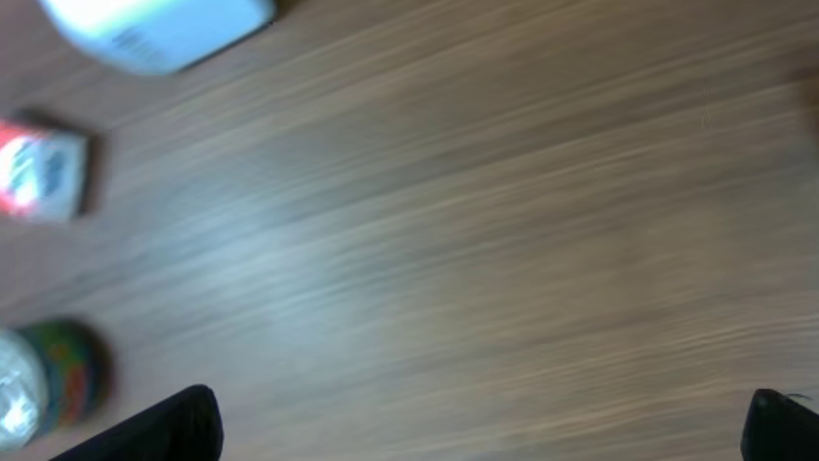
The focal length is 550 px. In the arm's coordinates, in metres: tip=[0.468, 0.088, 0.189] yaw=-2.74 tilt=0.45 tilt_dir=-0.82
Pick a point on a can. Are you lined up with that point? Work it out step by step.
Can: pixel (27, 369)
Spot straight below the gripper: (543, 278)
Offset right in the picture ≈ -0.296 m
Offset up in the picture ≈ -0.059 m
Picture right, in the arm's axes = (cos(yaw), sin(yaw)) = (cos(-2.74), sin(-2.74)) = (-0.920, -0.391)
Picture up, in the arm's axes = (-sin(yaw), cos(yaw)) = (0.391, -0.920)
Move = offset right × picture right + offset up × picture up = -0.296 × (-0.920, -0.391) + (-0.059) × (0.391, -0.920) = (0.249, 0.170) m
Goal = tip + move = (0.468, 0.088) + (0.249, 0.170) = (0.717, 0.258) m
Length of the move = √(0.249² + 0.170²) = 0.301 m
Lined up (within 0.02 m)? 0.301 ≥ 0.02, so no
